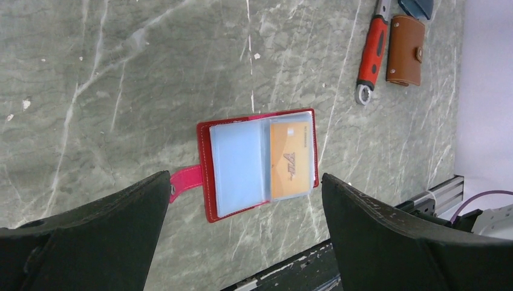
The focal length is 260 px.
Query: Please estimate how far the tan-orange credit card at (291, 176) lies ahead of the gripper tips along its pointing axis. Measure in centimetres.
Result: The tan-orange credit card at (291, 176) is 8.8 cm ahead.
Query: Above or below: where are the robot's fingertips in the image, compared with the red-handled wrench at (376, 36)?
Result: The robot's fingertips appear below the red-handled wrench at (376, 36) in the image.
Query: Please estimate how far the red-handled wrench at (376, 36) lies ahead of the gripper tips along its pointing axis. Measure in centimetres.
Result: The red-handled wrench at (376, 36) is 29.1 cm ahead.
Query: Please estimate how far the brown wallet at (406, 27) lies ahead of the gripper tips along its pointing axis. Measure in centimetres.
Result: The brown wallet at (406, 27) is 33.6 cm ahead.
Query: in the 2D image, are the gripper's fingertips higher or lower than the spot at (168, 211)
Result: The gripper's fingertips are higher in the 2D image.
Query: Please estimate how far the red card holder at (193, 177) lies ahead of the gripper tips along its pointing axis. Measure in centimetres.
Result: The red card holder at (193, 177) is 5.8 cm ahead.
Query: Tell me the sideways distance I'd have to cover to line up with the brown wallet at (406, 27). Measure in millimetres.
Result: 247 mm right or so.
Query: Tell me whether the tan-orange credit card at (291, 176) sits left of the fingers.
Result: no
